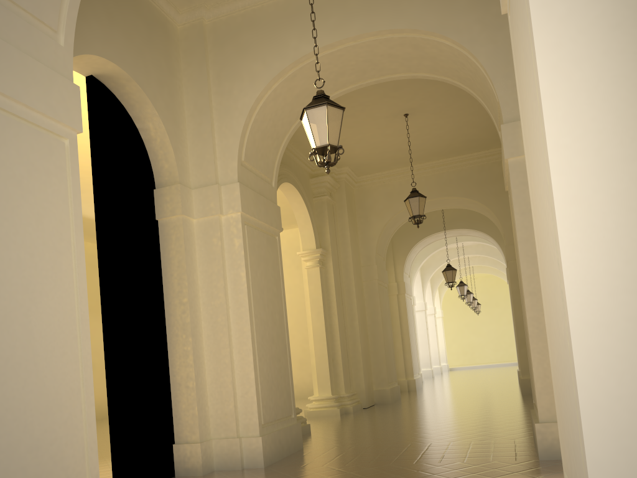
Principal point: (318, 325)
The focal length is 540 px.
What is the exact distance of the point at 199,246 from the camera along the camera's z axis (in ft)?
25.6

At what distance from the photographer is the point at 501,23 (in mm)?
6626

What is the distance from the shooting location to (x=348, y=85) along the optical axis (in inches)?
335

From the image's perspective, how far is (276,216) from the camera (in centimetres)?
888

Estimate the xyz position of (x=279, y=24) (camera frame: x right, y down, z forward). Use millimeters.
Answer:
(-543, -4207, 7608)

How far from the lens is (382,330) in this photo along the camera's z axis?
1564 centimetres

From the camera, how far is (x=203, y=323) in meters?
7.74

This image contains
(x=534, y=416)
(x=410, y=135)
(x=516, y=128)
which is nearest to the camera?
(x=516, y=128)

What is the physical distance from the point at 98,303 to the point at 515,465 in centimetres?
1831

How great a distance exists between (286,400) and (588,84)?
22.6 feet

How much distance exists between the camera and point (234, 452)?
7481 millimetres

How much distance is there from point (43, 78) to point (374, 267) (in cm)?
1194

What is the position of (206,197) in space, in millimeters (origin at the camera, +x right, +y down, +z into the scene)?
(-1598, -1826, 7754)

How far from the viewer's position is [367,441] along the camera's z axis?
8.89 meters

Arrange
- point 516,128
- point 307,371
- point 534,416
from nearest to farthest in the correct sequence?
point 516,128
point 534,416
point 307,371

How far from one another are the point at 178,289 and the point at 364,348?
328 inches

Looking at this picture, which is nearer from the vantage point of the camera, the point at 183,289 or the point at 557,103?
the point at 557,103

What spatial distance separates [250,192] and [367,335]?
8.38 metres

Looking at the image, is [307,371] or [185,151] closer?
[185,151]

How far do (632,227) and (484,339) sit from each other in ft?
130

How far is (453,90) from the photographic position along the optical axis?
1108 centimetres

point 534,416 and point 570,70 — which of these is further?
point 534,416

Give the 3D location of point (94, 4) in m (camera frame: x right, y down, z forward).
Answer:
(-2.59, -3.72, 6.30)
